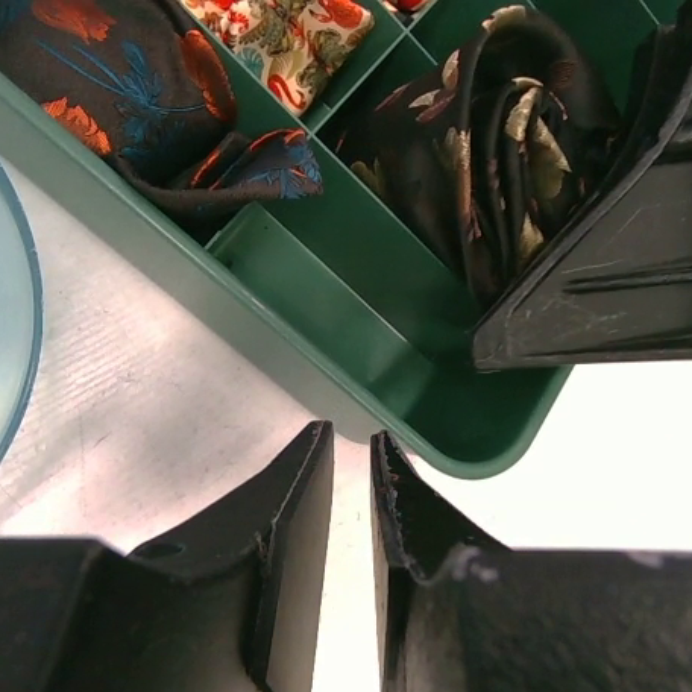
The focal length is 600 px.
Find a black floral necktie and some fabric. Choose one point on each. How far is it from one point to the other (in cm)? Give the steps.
Black floral necktie: pixel (125, 72), depth ≈ 17.3 cm
Fabric: pixel (486, 150), depth ≈ 18.3 cm
Offset across the image ≈ 10.9 cm
Depth offset = 18.3 - 17.3 = 1.0 cm
Distance = √(offset across the image² + depth offset²) = √(10.9² + 1.0²) = 10.9 cm
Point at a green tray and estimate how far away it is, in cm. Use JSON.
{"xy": [328, 269], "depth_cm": 26.2}
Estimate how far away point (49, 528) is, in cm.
21.0
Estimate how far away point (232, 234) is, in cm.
24.6
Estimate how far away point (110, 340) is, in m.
0.22
